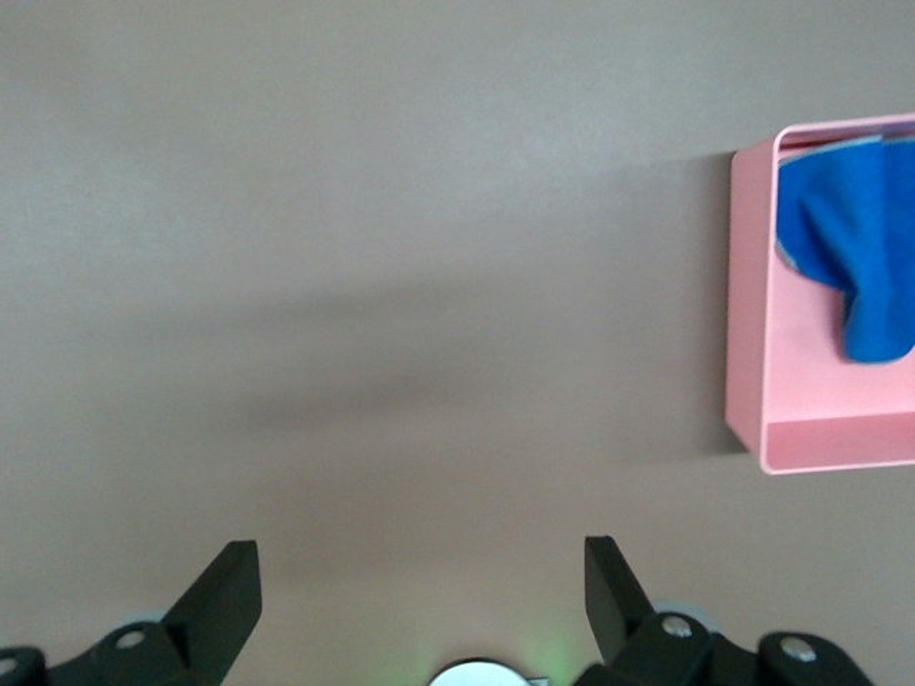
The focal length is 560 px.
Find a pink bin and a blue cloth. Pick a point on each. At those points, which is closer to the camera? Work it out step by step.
Pink bin: at (811, 410), depth ≈ 62.7 cm
Blue cloth: at (847, 193), depth ≈ 53.3 cm
Compare the depths: 53.3 < 62.7
Closer: blue cloth
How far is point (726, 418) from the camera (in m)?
0.623
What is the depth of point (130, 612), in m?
0.716
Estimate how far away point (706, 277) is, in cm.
59.4
